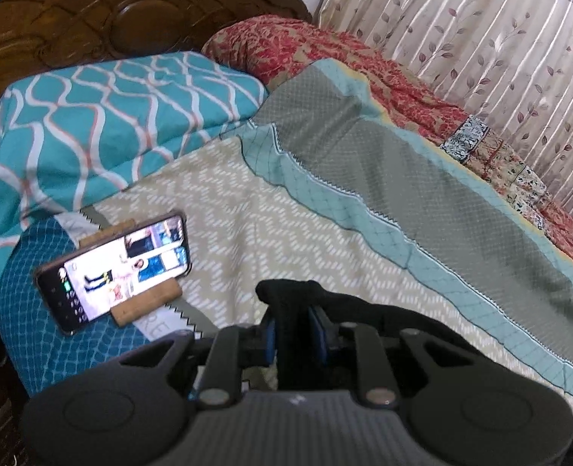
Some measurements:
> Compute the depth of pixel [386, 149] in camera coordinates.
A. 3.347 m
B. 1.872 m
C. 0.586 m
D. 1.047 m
C. 0.586 m
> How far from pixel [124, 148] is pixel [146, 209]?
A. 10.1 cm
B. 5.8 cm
A. 10.1 cm
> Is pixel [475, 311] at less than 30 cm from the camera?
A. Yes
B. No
B. No
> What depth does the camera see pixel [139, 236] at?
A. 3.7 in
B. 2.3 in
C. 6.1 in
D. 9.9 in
D. 9.9 in
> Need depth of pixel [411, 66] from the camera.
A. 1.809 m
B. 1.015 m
B. 1.015 m
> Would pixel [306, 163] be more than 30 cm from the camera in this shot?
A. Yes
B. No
A. Yes
